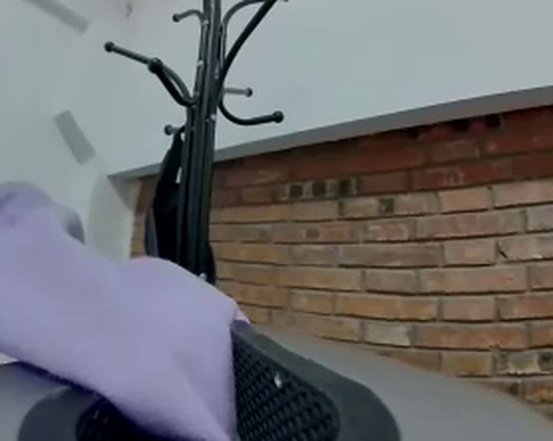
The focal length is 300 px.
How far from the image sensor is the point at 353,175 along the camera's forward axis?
76.7 centimetres

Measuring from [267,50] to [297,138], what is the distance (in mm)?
281

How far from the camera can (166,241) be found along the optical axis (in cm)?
42.7

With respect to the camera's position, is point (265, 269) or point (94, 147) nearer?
point (265, 269)

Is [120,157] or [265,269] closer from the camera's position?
[265,269]

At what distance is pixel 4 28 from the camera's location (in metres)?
0.716

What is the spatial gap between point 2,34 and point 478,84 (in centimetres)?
152.8

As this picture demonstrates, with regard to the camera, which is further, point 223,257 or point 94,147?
point 94,147

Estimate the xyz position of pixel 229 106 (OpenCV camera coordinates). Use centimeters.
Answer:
(-12.6, -32.4, 80.1)

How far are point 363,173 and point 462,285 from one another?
34.2 centimetres

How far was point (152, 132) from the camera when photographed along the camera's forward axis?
37.30 inches

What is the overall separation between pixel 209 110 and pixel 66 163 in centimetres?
94.6

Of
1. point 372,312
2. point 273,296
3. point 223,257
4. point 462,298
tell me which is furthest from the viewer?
point 223,257

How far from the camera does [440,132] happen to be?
2.214ft

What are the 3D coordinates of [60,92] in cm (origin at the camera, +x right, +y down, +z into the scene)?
(-89.2, -52.6, 96.7)

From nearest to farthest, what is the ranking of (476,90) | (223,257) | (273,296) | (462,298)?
(476,90) < (462,298) < (273,296) < (223,257)

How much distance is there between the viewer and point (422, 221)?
67.6cm

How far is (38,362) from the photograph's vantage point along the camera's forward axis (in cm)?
6.3

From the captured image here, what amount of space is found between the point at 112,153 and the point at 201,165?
83.3cm

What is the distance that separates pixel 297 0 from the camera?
0.735 m

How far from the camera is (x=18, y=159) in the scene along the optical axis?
2.755ft

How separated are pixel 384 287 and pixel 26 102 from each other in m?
1.355

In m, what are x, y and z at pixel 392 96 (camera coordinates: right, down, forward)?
(0.253, -0.253, 0.596)
